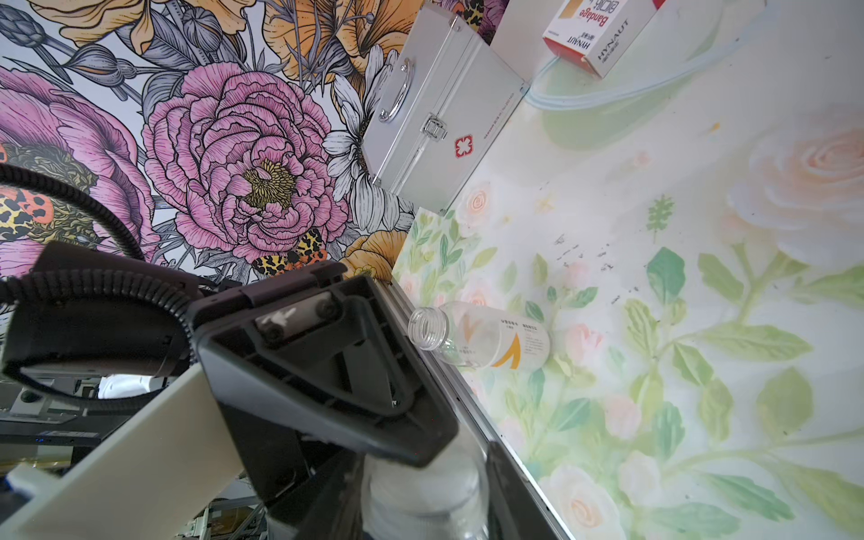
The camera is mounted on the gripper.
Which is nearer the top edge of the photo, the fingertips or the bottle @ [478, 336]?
The bottle @ [478, 336].

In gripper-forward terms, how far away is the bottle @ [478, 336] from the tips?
19.3 centimetres.

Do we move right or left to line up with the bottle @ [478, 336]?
Right.

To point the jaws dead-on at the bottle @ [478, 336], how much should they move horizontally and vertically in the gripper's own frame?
5.4 centimetres right / 9.8 centimetres down.

